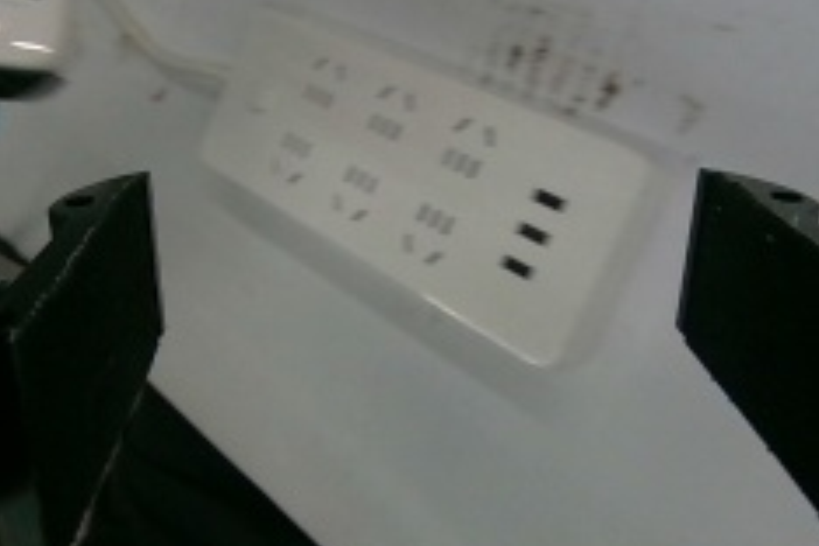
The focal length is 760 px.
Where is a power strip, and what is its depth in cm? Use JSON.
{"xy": [484, 201], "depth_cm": 29.7}
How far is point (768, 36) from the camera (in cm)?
27.4
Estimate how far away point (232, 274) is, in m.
0.40
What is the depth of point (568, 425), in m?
0.29
